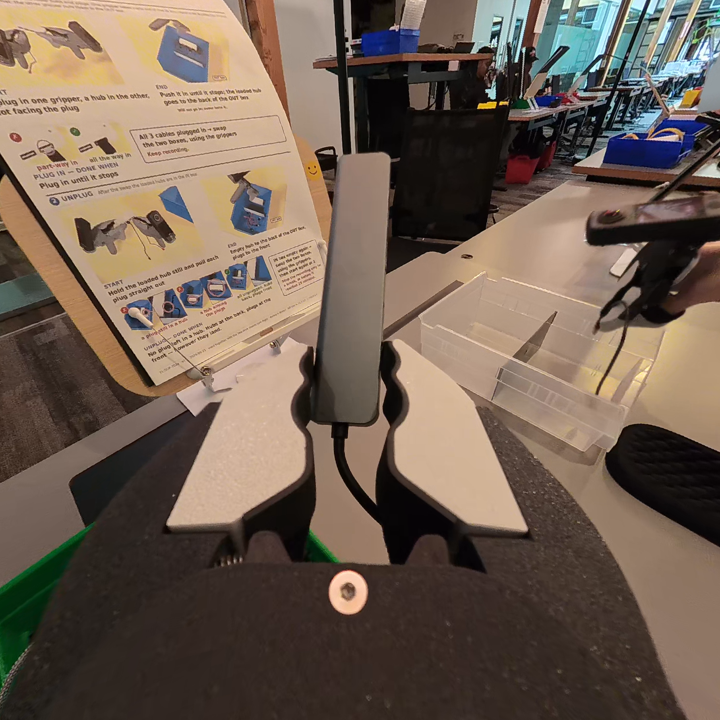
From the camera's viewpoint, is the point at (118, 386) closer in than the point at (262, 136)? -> No
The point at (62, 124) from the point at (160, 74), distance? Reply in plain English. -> It comes to 11.1 cm.
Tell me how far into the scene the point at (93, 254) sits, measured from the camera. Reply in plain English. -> It's about 29.5 cm away.
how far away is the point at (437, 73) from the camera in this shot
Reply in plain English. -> I'd say 224.4 cm.
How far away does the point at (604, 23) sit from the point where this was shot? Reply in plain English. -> Its depth is about 520.1 cm.
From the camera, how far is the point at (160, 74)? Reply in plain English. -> Close to 32.1 cm.
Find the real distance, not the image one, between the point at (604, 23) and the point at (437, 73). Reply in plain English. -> About 545.8 cm apart.
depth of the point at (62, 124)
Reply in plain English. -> Somewhere near 27.2 cm.
